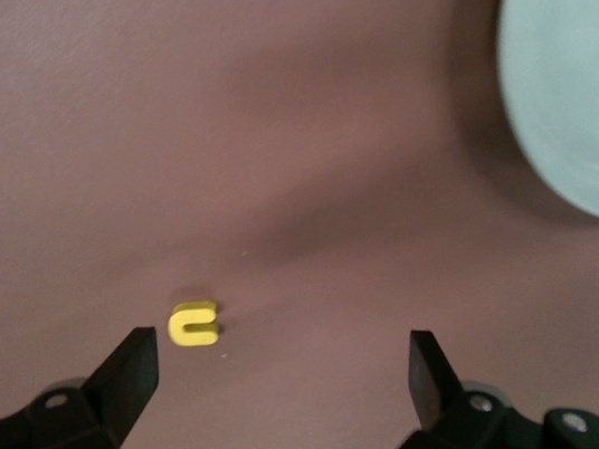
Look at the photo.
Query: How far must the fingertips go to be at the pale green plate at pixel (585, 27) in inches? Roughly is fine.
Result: I estimate 8 inches.
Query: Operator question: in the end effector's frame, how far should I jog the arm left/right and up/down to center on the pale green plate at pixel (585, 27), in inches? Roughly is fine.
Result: You'd move 5 inches to the right and 5 inches up.
